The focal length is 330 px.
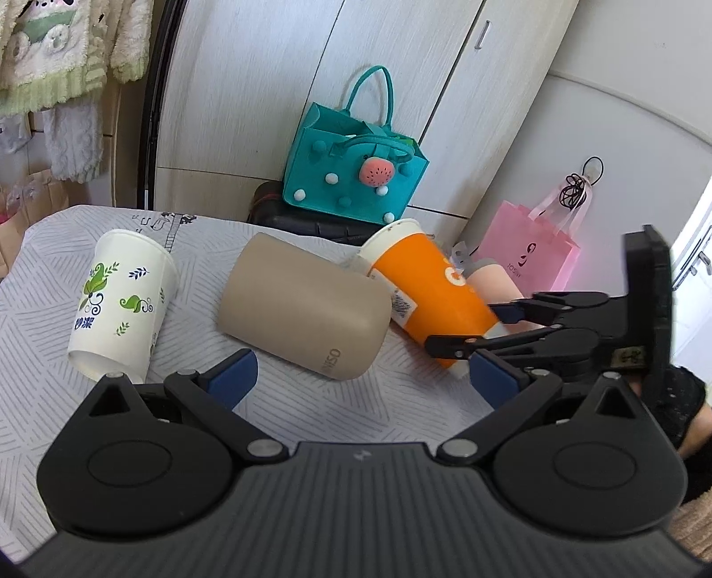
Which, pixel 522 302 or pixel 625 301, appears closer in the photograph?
pixel 625 301

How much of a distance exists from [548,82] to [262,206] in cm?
99.9

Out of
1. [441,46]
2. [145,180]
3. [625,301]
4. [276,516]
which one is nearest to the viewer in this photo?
[276,516]

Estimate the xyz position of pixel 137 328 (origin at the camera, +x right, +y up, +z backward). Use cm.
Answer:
(-12.1, -2.9, -15.0)

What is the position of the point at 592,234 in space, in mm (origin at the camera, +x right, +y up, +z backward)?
(605, 107, -710)

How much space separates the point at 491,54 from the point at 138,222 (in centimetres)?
95.3

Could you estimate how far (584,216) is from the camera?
73.6 cm

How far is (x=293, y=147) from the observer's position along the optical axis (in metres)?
0.672

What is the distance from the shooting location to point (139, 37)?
16.89 inches

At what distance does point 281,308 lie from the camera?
0.190 metres

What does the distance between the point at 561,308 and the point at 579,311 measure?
0.017 m

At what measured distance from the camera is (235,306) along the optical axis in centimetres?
18.9

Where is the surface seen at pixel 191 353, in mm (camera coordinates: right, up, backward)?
(-114, -53, -199)

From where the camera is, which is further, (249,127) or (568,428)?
(249,127)

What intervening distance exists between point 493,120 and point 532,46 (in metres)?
0.298

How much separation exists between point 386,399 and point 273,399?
0.084m

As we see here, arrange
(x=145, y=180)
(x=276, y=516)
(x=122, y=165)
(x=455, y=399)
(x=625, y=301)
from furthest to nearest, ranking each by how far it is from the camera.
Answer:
1. (x=122, y=165)
2. (x=145, y=180)
3. (x=455, y=399)
4. (x=625, y=301)
5. (x=276, y=516)

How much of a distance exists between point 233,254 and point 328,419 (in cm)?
17.0

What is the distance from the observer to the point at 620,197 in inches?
24.94

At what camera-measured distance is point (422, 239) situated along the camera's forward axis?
283mm

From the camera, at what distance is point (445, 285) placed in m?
0.262

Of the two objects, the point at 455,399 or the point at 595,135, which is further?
the point at 595,135

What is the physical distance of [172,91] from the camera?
23.17 inches
